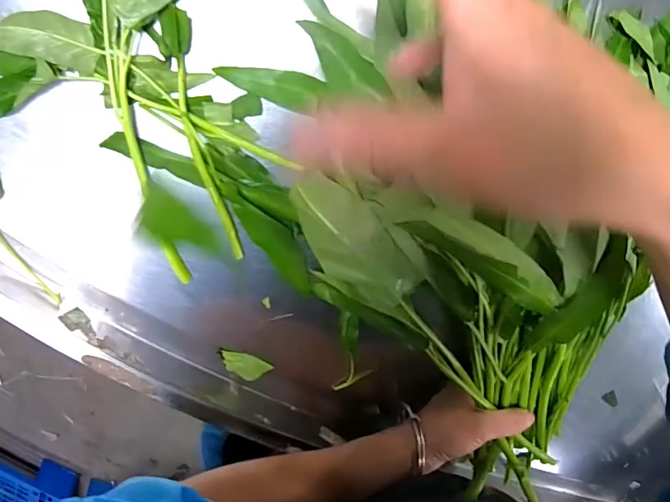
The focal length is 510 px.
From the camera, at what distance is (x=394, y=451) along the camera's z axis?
0.354 metres

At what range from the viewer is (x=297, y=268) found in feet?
1.170

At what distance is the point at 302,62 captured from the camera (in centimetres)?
29.7

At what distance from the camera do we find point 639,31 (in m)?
0.293

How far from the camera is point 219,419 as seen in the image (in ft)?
1.259

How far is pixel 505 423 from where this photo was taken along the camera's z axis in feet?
1.204

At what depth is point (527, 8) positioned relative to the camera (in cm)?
11.8

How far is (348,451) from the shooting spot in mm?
339

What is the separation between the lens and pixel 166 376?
0.381m

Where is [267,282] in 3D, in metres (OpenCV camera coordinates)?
(-0.049, 0.023, 0.364)

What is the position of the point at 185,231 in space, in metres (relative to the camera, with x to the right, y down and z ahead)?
(-0.058, -0.007, 0.191)
